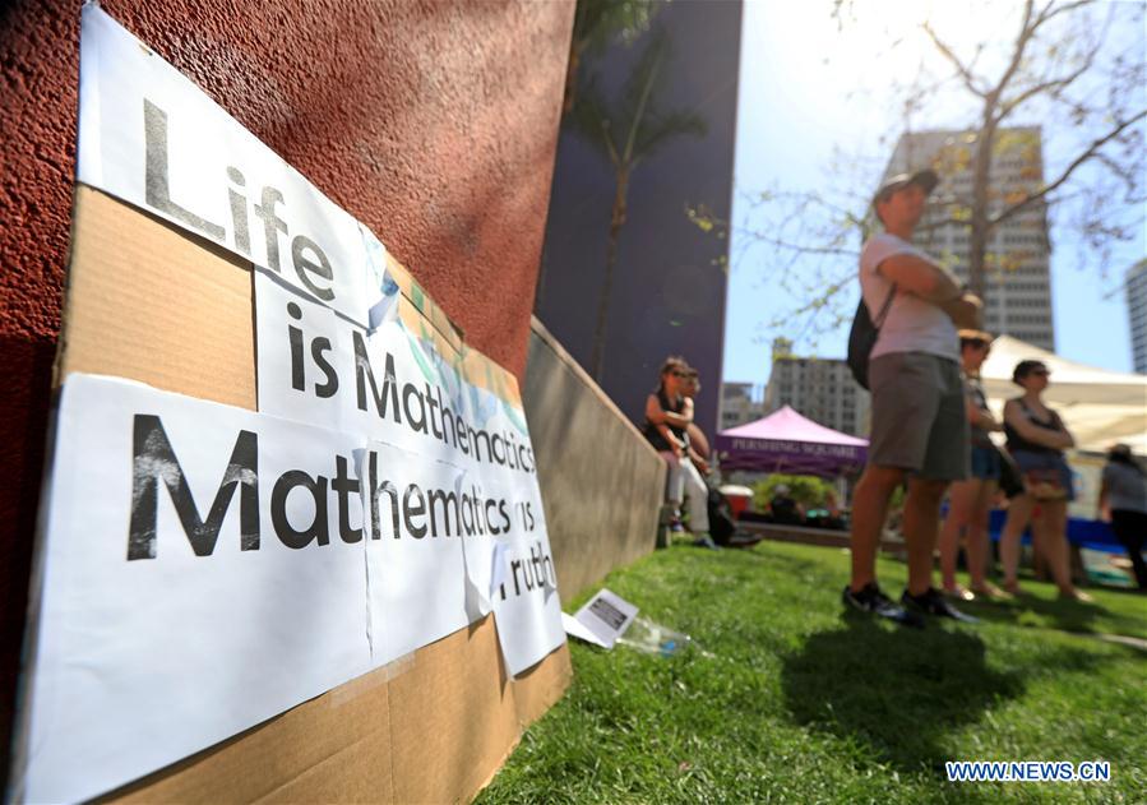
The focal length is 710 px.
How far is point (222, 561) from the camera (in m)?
0.93
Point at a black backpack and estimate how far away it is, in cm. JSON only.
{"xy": [865, 337], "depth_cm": 276.3}
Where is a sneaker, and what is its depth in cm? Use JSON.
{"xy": [879, 605], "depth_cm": 259.5}
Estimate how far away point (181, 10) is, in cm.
104.9
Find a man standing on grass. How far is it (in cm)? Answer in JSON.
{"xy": [909, 403], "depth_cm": 247.1}
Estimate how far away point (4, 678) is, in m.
0.89
